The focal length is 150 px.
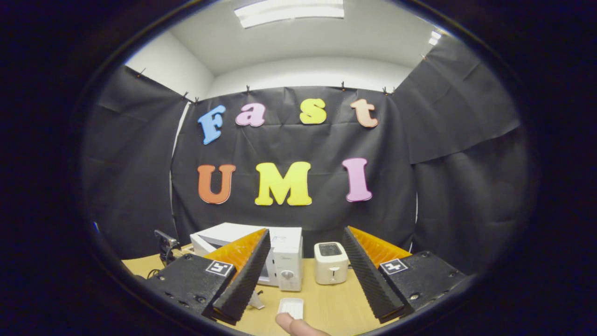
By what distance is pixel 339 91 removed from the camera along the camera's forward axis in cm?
111.9

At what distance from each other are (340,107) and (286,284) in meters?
1.31

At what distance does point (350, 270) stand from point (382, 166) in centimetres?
80.1

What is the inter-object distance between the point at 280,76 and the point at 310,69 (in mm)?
377

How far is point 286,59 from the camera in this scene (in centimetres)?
148.5

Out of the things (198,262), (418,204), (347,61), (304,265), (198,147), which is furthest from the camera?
(347,61)

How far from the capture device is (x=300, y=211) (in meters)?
0.93

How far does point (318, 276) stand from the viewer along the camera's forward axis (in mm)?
469

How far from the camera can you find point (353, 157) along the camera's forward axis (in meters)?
0.98

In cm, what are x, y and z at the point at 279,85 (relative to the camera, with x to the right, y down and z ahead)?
(-20.1, -94.0, 121.4)

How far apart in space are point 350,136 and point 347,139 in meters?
0.03

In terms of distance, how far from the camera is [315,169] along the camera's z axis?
98.7 cm

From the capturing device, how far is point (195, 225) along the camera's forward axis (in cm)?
86.8

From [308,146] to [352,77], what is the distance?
1.17m

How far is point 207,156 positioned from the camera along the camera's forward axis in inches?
39.40

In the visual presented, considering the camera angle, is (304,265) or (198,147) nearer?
(304,265)

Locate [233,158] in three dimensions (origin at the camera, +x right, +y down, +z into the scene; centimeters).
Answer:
(-47.8, -10.5, 99.9)

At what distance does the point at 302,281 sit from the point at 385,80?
223.0 centimetres

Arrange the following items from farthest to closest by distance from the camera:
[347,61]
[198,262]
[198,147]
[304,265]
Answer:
[347,61] > [198,147] > [304,265] > [198,262]

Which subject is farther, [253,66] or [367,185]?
[253,66]

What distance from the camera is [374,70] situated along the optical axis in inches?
52.62

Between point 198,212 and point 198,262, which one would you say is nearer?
point 198,262

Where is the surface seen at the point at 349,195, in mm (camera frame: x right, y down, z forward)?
(322, 182, 933)
